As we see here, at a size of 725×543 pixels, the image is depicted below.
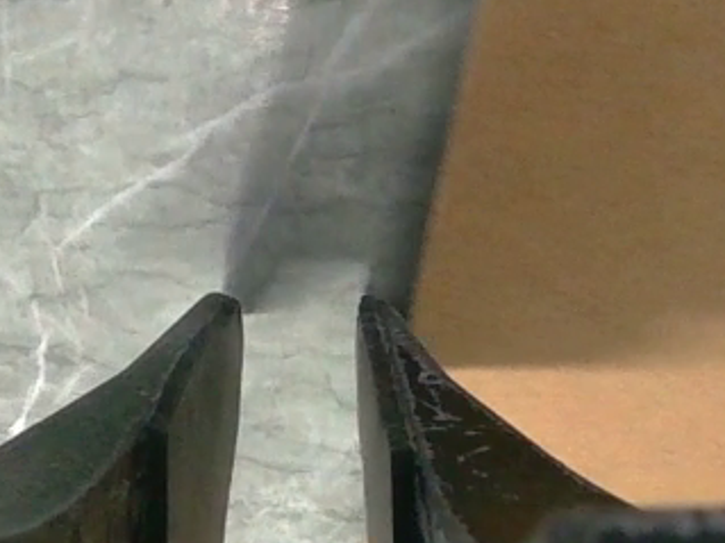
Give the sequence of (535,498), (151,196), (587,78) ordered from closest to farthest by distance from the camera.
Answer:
(535,498) → (587,78) → (151,196)

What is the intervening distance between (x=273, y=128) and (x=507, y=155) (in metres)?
0.032

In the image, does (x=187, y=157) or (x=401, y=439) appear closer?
(x=401, y=439)

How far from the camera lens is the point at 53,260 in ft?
0.514

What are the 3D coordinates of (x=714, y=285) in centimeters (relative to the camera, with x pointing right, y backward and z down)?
(4.8, -13.6, 0.2)

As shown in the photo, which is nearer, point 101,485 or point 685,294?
point 101,485

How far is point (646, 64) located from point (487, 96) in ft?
0.065

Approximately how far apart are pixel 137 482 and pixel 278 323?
75 mm

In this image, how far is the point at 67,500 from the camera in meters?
0.073

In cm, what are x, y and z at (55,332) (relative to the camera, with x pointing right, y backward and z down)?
(-5.2, -16.7, 1.0)

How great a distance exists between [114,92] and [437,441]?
73mm

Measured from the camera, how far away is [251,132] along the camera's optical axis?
0.135m

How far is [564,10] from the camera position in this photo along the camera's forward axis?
0.115 meters

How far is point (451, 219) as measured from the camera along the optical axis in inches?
5.39

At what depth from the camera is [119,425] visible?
3.65 inches

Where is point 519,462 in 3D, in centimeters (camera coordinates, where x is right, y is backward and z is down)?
(1.3, -8.6, 1.6)

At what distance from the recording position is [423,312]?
14.8cm

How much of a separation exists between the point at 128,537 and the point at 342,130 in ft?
0.230

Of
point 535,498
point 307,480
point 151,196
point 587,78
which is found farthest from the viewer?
point 307,480

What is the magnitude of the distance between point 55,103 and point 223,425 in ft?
0.169

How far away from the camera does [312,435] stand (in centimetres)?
17.2

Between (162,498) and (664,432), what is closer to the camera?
(162,498)

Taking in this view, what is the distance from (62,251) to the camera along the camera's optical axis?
155 millimetres
